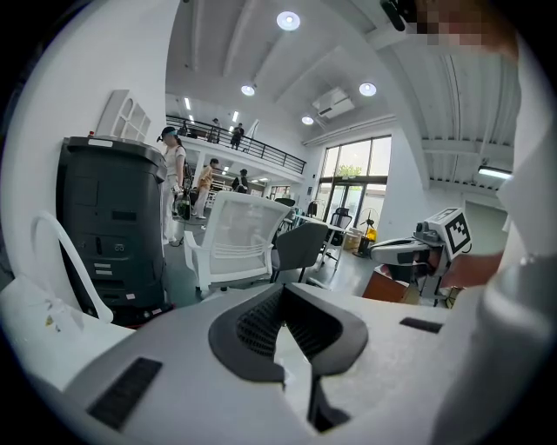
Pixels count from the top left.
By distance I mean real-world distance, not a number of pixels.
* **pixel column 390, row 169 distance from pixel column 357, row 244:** 2.59 metres
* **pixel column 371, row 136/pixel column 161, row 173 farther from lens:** pixel column 371, row 136
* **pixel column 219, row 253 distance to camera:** 0.65 metres
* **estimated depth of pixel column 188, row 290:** 0.90 metres
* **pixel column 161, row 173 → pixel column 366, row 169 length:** 5.38 metres
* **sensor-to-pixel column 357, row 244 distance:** 3.86 metres
